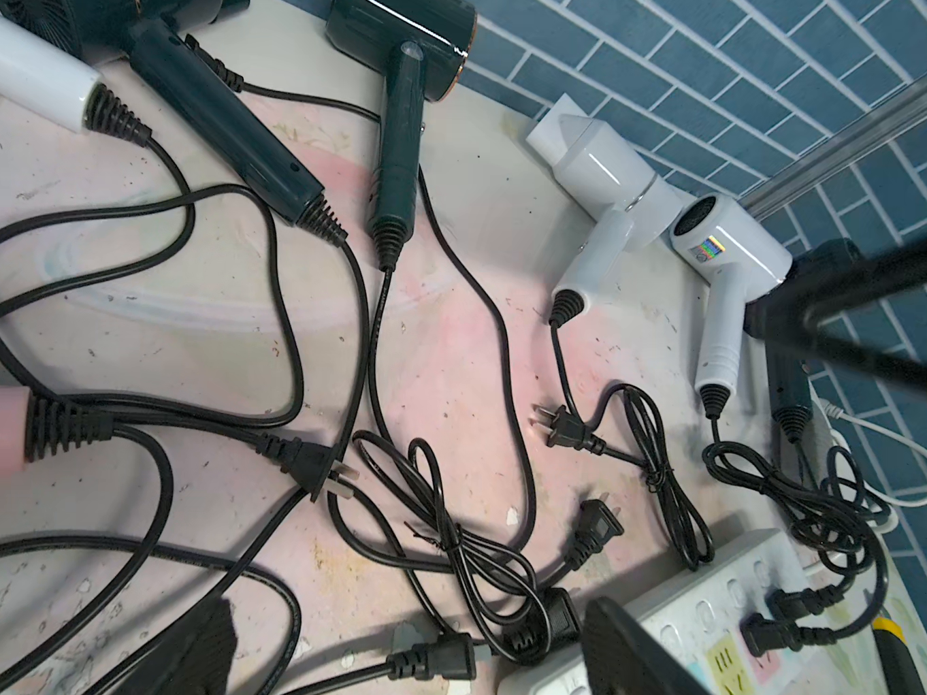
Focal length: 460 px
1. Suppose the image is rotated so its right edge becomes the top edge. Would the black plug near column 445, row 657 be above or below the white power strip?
below
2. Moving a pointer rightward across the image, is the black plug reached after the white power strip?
no
